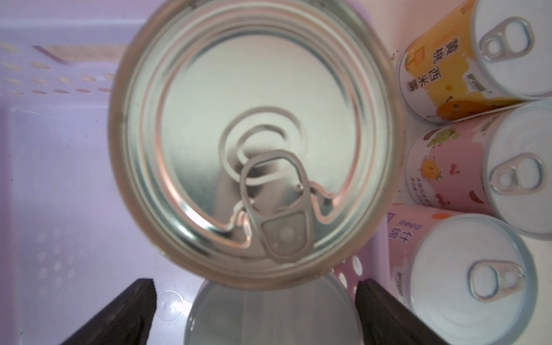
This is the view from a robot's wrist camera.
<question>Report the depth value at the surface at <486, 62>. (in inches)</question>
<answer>5.1 inches</answer>
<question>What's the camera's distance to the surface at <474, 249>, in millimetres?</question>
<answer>128 millimetres</answer>
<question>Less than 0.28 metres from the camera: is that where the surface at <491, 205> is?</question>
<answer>yes</answer>
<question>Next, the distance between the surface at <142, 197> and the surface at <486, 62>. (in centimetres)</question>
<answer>18.7 centimetres</answer>
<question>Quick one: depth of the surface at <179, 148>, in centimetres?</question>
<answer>6.1 centimetres</answer>
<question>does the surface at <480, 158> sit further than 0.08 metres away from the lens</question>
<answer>yes</answer>
